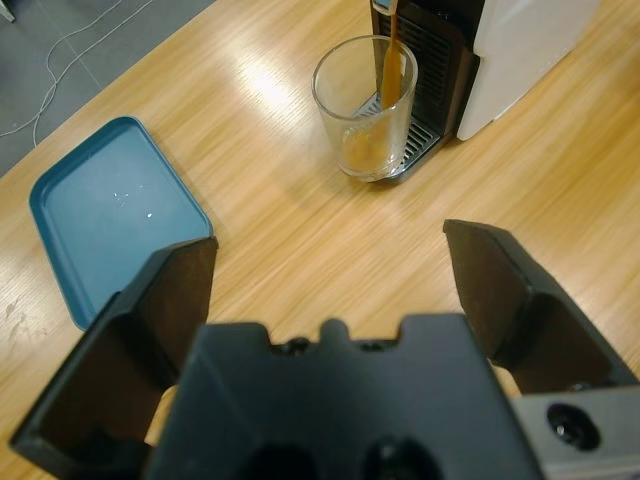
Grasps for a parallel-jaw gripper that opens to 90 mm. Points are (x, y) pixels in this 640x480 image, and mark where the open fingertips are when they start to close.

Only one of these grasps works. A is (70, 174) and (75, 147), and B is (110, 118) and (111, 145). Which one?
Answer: B

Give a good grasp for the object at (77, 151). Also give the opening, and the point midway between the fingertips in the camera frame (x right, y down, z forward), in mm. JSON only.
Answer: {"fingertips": [[32, 251], [64, 225]], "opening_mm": 49, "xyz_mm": [-325, -25, 341]}

